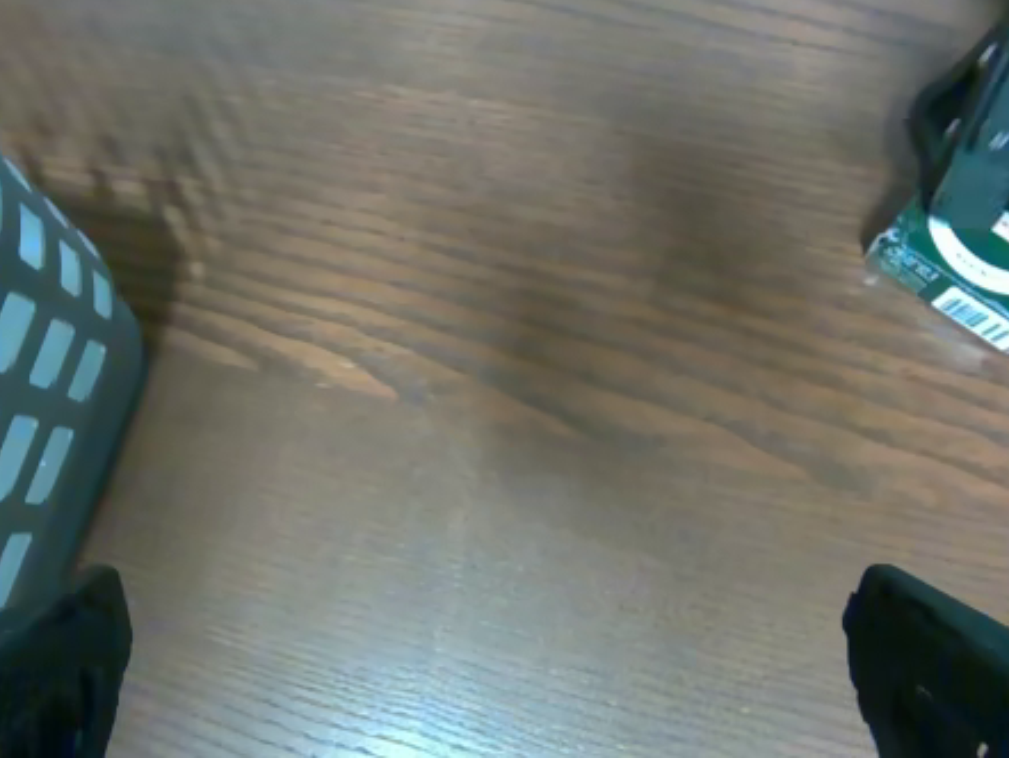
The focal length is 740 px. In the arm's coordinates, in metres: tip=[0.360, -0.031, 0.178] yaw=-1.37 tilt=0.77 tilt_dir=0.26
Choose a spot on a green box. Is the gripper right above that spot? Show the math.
Green box: at (973, 279)
Spot straight below the gripper: (508, 597)
Offset right in the picture ≈ 0.172 m
Offset up in the picture ≈ 0.111 m
Picture right, in the arm's axes = (cos(yaw), sin(yaw)) = (cos(-1.37), sin(-1.37)) = (0.199, -0.980)
Picture up, in the arm's axes = (-sin(yaw), cos(yaw)) = (0.980, 0.199)
Move = offset right × picture right + offset up × picture up = 0.172 × (0.199, -0.980) + 0.111 × (0.980, 0.199) = (0.143, -0.146) m
Goal = tip + move = (0.360, -0.031) + (0.143, -0.146) = (0.503, -0.177) m
Length of the move = √(0.143² + (-0.146)²) = 0.204 m
Lined up (within 0.02 m)? 0.204 ≥ 0.02, so no
